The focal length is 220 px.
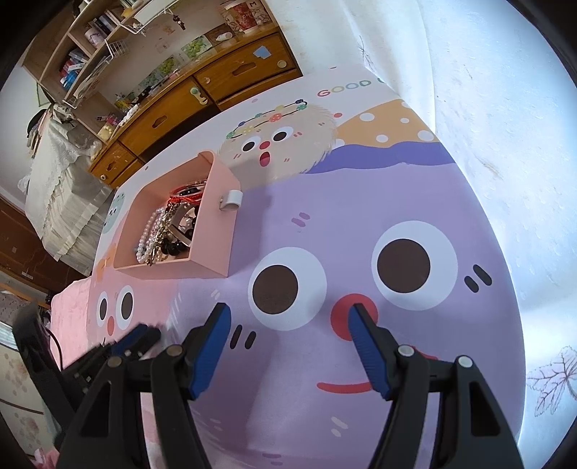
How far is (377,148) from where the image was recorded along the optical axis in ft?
0.620

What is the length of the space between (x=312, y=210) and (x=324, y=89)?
0.722ft

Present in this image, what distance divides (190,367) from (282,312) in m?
0.104

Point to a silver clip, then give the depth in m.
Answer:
(231, 199), 0.190 m

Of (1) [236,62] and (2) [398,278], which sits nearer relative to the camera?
(2) [398,278]

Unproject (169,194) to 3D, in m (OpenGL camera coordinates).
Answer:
(-0.177, 0.079, -0.284)

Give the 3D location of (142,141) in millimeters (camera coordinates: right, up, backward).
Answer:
(-671, 491, -756)

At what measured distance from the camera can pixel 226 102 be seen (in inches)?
27.11

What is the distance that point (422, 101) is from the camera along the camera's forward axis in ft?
0.529

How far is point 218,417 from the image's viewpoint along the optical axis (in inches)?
5.79

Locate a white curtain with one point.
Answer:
(487,108)

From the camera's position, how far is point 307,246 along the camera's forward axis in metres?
0.179

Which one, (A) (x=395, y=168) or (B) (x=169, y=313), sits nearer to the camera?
(A) (x=395, y=168)

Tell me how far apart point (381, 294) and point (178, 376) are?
0.132m

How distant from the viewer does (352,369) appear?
0.426 feet

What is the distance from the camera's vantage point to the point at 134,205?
0.866ft

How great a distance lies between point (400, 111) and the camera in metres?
0.197

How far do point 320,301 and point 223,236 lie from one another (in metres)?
0.106

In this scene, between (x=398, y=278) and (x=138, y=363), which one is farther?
(x=398, y=278)
